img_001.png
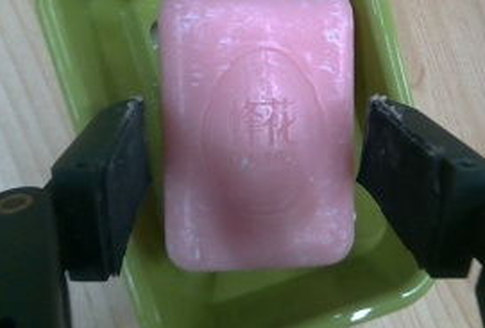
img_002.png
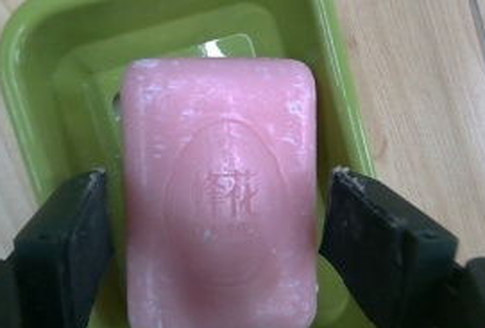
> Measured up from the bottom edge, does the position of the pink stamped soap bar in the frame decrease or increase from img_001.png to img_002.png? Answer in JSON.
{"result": "decrease"}
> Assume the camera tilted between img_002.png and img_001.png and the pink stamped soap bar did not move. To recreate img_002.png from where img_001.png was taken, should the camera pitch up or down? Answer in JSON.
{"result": "up"}
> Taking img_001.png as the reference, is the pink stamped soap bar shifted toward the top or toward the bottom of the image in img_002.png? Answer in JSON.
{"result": "toward the bottom"}
